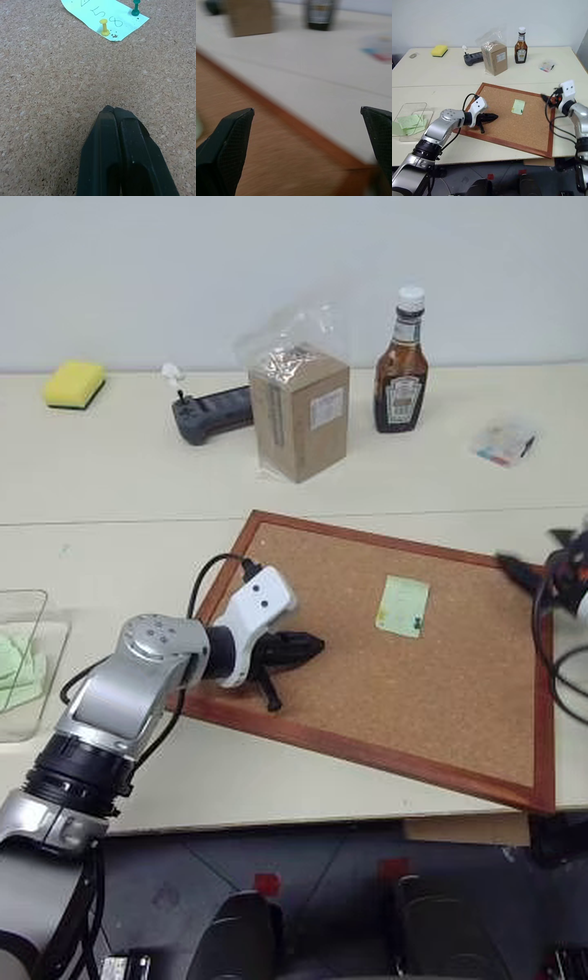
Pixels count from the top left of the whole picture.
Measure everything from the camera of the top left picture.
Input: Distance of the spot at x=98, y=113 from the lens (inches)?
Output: about 4.2 in
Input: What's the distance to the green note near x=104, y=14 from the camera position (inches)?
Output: about 6.2 in
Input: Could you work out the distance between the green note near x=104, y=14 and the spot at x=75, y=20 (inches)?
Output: about 1.2 in
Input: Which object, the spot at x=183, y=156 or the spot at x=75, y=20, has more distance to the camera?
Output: the spot at x=75, y=20
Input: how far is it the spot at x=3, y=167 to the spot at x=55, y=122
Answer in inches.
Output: about 1.5 in
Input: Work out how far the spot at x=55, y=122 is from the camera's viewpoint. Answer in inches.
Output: about 4.0 in
